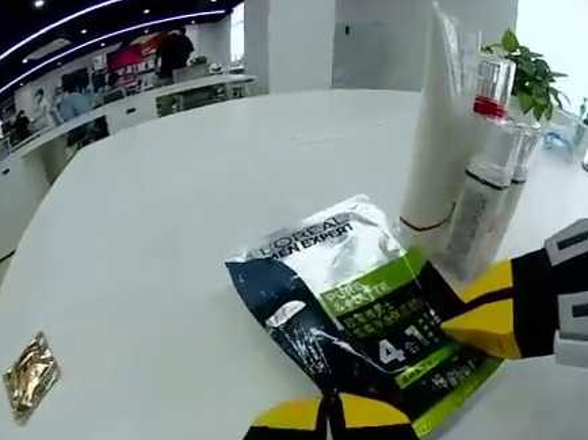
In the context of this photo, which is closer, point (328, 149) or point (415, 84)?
point (328, 149)

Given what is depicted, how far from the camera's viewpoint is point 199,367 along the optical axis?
5.42 inches

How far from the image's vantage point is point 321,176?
331mm

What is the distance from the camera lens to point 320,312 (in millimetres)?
133

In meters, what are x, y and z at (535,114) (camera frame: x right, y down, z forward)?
(0.854, -0.441, 0.719)

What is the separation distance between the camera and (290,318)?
0.131 m

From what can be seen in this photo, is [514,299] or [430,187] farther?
[430,187]

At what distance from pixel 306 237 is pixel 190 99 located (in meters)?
3.027

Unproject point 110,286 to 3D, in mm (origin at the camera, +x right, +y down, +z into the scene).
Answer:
(-152, 47, 195)

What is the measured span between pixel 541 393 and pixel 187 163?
468 mm

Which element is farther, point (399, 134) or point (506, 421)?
point (399, 134)

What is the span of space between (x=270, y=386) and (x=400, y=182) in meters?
0.270

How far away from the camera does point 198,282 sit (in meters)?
0.195

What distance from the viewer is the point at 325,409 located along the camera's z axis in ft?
0.284

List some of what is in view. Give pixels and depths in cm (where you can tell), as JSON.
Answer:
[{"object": "red cap", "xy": [489, 106], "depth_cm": 15.1}, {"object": "potted plant", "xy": [530, 65], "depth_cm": 59.6}, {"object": "white table", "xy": [149, 221], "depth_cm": 27.2}, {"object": "tall white tube", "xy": [434, 113], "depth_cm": 15.0}, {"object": "small gold sachet", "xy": [27, 375]}]

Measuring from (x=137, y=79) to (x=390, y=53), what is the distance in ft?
11.218

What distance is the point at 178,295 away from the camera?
18.4 centimetres

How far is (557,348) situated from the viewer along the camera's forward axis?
0.065 metres
